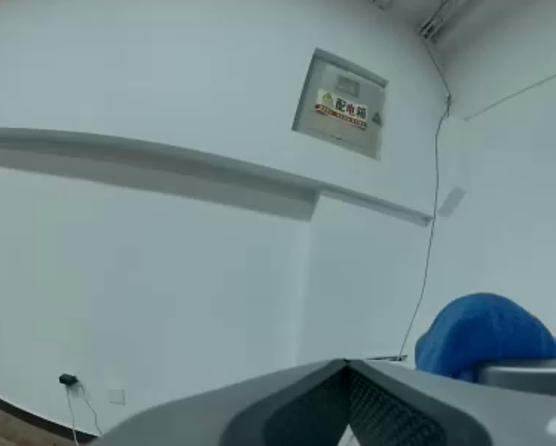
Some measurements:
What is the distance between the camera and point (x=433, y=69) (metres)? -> 1.29 metres
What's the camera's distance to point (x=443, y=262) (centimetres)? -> 104 centimetres
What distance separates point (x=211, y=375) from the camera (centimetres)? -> 94 centimetres
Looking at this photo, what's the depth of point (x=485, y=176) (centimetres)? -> 88 centimetres
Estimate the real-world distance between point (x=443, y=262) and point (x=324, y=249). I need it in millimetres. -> 742 millimetres
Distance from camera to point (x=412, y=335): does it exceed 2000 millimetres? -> no
